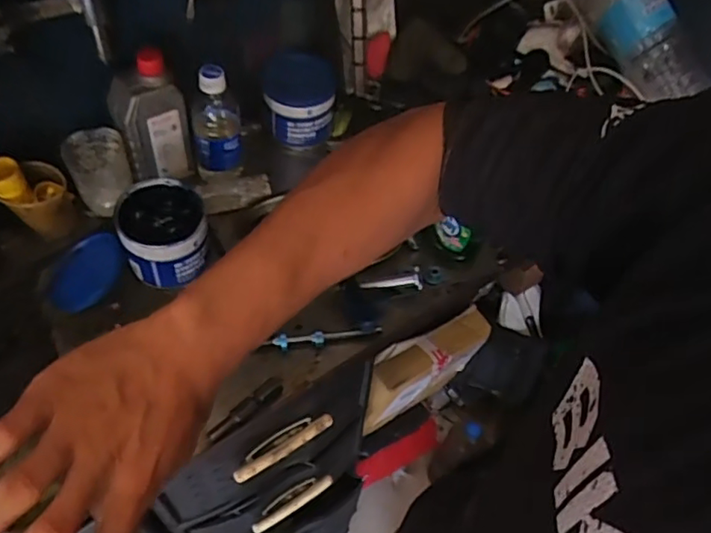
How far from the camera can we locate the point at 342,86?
0.919 meters

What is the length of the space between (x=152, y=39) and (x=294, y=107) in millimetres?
197

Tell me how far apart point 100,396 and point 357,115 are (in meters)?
0.671

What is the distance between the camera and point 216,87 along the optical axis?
0.744m

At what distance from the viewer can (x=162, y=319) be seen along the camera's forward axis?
0.337 metres

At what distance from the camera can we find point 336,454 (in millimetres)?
891

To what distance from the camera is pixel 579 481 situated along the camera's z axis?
249 mm

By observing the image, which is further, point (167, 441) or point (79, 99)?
point (79, 99)

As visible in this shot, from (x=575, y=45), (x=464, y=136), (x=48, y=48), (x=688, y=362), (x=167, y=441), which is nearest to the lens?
(x=688, y=362)

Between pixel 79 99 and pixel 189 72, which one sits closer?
pixel 79 99

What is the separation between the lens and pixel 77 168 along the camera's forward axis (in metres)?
0.759

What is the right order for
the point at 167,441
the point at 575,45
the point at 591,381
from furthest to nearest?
1. the point at 575,45
2. the point at 167,441
3. the point at 591,381

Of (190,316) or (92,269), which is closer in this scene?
(190,316)

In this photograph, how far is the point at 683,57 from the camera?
886mm

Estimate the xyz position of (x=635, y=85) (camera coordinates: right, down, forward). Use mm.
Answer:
(408, -259, 920)

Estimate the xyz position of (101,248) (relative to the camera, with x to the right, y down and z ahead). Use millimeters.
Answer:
(-305, -18, 712)

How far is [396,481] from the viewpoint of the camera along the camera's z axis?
145.4 cm

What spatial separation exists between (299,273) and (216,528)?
0.586 metres

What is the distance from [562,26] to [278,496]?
83.9 centimetres

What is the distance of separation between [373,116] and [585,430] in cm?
71.4

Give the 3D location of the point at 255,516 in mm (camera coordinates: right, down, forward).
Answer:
(-149, 370, 833)

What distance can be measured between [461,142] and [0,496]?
320mm

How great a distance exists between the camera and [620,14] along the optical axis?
88.5 cm
